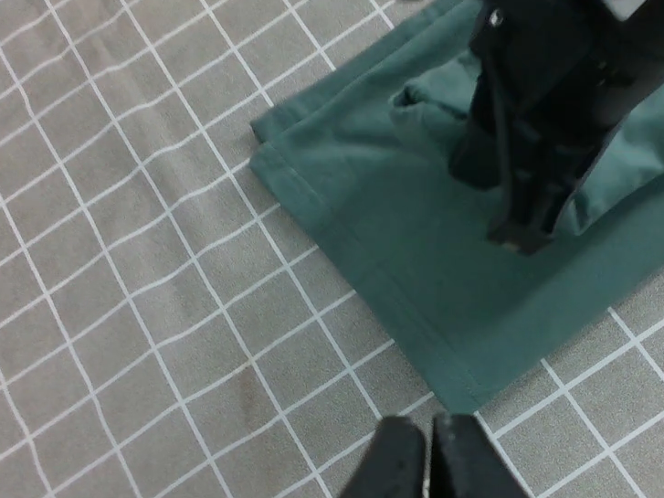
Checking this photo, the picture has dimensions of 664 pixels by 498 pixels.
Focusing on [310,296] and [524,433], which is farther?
[310,296]

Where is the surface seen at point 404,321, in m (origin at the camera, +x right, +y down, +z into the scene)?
(0.042, 0.042, 0.476)

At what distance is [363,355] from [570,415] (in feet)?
0.40

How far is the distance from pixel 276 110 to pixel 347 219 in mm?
92

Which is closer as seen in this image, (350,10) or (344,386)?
(344,386)

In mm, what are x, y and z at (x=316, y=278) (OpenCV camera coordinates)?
(-9, 18, 505)

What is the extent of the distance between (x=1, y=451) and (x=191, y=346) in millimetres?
133

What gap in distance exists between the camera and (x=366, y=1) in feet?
1.83

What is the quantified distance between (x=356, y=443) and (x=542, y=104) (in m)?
0.24

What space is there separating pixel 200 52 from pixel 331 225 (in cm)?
16.6

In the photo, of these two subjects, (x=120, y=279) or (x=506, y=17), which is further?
(x=120, y=279)

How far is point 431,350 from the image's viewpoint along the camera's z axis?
46.6cm

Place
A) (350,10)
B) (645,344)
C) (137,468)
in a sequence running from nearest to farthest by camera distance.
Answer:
(645,344)
(137,468)
(350,10)

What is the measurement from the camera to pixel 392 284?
48.4 cm

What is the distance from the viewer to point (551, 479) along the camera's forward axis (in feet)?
1.41

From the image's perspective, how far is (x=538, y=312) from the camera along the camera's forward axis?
455 mm

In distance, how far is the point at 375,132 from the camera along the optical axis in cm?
51.7

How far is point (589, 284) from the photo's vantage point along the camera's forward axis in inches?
17.73

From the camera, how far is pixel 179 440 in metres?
0.49

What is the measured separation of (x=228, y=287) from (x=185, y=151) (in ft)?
0.34

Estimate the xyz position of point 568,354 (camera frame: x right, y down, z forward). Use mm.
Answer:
(132, 59, 449)

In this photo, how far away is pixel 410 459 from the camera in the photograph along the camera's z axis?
0.10 metres

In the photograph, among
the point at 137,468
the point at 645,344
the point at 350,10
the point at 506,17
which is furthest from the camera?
the point at 350,10
